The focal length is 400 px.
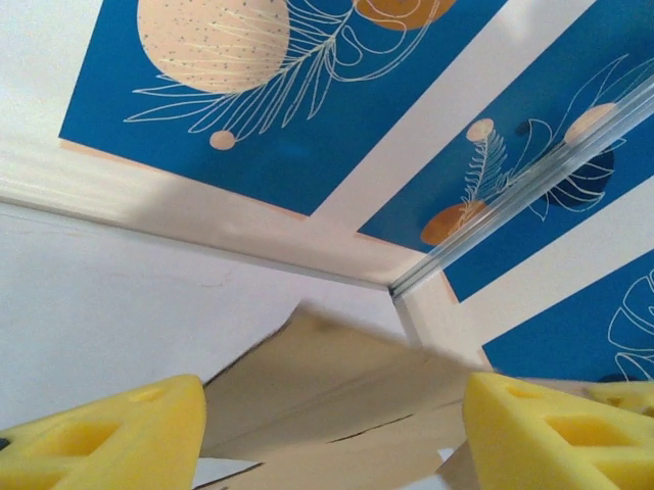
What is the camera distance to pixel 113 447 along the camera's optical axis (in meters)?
0.061

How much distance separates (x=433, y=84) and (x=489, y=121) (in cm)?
15.8

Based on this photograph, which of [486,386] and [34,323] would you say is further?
[34,323]

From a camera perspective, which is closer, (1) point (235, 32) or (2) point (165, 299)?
(1) point (235, 32)

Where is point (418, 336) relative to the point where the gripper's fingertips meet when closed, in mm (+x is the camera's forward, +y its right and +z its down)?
(920, 228, 197)

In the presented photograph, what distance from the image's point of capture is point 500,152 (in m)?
0.771

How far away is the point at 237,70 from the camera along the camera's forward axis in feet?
1.677

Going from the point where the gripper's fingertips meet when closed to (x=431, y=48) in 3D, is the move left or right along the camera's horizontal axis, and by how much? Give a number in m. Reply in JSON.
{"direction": "right", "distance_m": 0.144}

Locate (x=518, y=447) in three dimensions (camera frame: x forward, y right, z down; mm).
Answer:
(68, 33, 35)

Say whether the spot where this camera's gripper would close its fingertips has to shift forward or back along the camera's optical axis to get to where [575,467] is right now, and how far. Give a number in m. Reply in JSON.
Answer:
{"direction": "back", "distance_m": 0.039}

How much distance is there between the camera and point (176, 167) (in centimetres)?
60.2

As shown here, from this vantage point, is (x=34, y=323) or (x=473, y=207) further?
(x=473, y=207)

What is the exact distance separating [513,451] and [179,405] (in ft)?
0.207

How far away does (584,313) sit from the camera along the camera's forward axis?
0.753 meters

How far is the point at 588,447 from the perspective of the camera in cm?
6.0

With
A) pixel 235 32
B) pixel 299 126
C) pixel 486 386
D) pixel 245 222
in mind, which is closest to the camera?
pixel 486 386

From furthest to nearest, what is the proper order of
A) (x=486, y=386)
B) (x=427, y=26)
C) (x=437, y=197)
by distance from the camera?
(x=437, y=197)
(x=427, y=26)
(x=486, y=386)

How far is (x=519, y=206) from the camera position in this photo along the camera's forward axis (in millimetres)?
882

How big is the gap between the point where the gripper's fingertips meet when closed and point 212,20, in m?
0.484

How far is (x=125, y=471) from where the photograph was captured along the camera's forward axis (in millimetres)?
60

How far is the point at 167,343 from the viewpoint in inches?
22.64

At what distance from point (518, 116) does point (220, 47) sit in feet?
1.711

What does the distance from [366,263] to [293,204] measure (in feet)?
0.984

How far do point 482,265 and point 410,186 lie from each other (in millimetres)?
299

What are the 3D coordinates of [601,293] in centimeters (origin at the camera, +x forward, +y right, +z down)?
(73.8, 50.8, 9.1)

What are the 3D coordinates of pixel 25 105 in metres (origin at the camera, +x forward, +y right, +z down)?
(0.476, -0.362, -0.166)

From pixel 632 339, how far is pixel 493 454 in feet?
2.616
